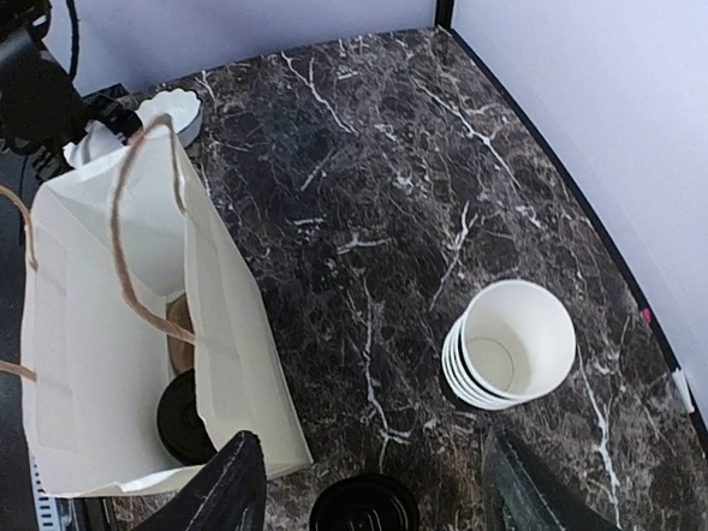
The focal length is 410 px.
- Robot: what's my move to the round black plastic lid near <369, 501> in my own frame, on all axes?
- left: 0.2in, down: 9.7in, forward: 4.7in
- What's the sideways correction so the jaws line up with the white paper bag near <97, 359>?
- left: 8.2in
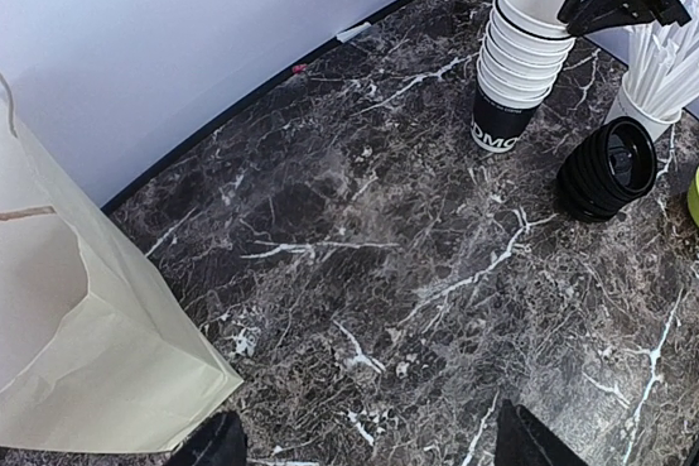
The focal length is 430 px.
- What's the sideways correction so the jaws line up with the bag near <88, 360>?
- left: 5.5in
